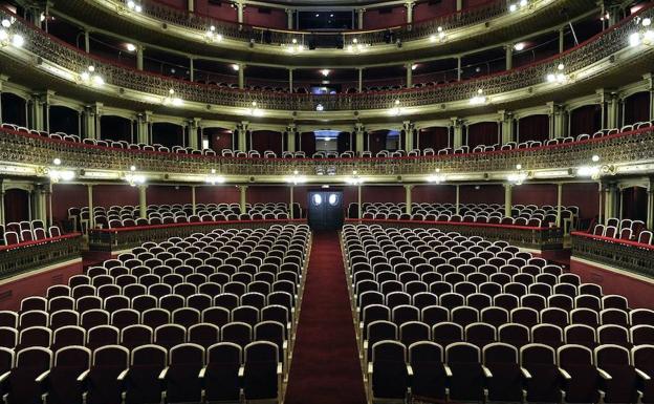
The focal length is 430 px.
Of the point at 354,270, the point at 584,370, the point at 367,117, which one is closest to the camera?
the point at 584,370

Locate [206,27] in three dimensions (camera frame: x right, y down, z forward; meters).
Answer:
(-6.72, -9.74, 23.88)

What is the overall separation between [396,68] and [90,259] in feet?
68.7

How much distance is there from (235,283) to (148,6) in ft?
59.1

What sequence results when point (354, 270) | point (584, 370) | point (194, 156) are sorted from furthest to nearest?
point (194, 156) → point (354, 270) → point (584, 370)

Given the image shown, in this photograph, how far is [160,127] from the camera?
83.6 ft

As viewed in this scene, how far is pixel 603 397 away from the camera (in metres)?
5.70

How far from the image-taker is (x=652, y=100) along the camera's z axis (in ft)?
49.5

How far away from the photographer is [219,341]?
23.1 ft

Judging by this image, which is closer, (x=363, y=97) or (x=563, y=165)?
(x=563, y=165)

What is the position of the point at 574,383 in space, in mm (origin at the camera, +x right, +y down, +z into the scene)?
(3347, 2448, 5758)

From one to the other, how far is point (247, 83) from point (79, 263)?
59.7ft

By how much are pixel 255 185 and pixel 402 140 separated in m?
9.94

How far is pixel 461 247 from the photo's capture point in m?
14.2

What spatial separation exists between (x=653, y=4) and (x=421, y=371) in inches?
511

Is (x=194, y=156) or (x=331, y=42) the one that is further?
(x=331, y=42)

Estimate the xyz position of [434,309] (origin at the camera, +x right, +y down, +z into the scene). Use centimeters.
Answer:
(199, 198, 790)

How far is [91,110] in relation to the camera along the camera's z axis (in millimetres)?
20688

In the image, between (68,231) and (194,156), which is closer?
(68,231)

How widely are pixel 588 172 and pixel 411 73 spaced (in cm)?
1375

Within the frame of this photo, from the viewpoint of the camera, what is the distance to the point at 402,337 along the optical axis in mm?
7020

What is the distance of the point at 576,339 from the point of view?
23.0 ft

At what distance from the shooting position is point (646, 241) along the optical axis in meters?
12.1
